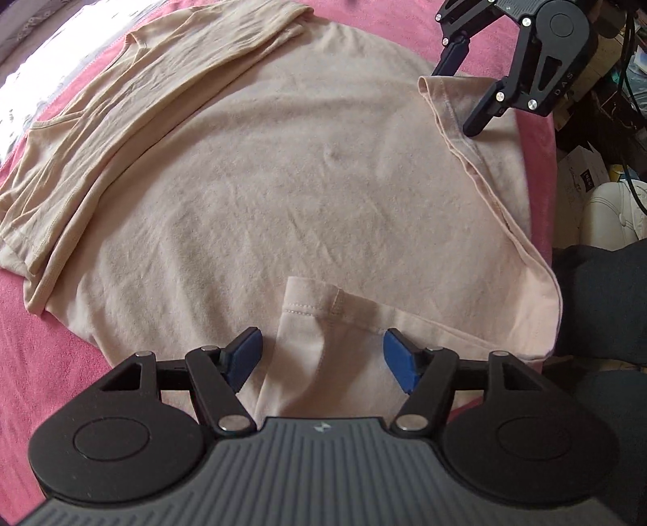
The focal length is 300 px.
For this image, determine the depth of the spot at (294, 322).
(A) 6.0in (B) 3.3in
A
The spot at (390, 382) or the spot at (300, 10): which one is farther away from the camera?
(A) the spot at (300, 10) (B) the spot at (390, 382)
A
Now find how far the spot at (300, 10) is from the spot at (294, 322).
(A) 22.5in (B) 12.0in
B
i need the depth for the spot at (86, 377)
(A) 5.7in (B) 3.9in
A
Report the depth value at the spot at (500, 87).
(A) 5.9in (B) 10.8in (C) 19.7in
A
Along the viewing direction, how far away is the spot at (320, 216)?
(A) 3.4in (B) 7.0in (C) 1.7in
B
depth of the spot at (487, 102)
(A) 6.5in (B) 13.5in (C) 3.2in
A
